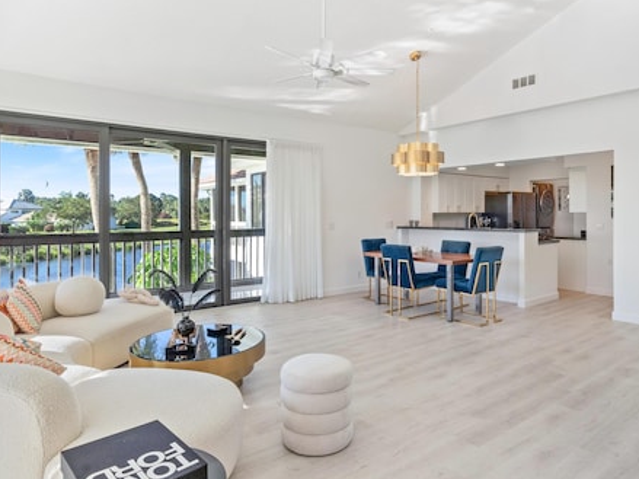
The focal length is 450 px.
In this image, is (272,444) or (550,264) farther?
(550,264)

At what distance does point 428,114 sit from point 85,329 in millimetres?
5888

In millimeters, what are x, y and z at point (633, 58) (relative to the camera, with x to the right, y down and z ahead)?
(3589, -2060, 4807)

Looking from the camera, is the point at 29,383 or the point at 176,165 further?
the point at 176,165

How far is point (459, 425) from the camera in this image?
279 cm

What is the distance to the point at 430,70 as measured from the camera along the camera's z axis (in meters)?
6.07

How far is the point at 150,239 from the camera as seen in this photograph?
6.26 meters

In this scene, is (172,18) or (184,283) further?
(184,283)

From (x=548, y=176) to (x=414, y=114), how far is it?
3.06 m

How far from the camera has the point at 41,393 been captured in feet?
5.51

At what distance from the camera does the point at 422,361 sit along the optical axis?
3983 mm

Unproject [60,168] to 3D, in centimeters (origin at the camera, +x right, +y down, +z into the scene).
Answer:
(-300, -84, 538)

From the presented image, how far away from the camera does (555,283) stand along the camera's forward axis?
6610 mm

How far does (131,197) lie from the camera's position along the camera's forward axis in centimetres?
600

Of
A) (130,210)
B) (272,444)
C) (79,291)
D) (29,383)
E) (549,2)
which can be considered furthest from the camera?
(130,210)

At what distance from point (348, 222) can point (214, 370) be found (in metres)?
4.83

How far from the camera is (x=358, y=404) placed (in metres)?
3.14

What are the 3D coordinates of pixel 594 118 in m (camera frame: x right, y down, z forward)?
(3.51, -1.54, 5.43)

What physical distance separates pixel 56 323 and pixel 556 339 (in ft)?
15.2

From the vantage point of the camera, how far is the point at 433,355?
163 inches

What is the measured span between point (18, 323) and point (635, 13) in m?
6.66

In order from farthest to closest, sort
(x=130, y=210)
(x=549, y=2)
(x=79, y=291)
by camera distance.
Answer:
(x=130, y=210) > (x=549, y=2) > (x=79, y=291)

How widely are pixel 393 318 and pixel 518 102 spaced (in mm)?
3443
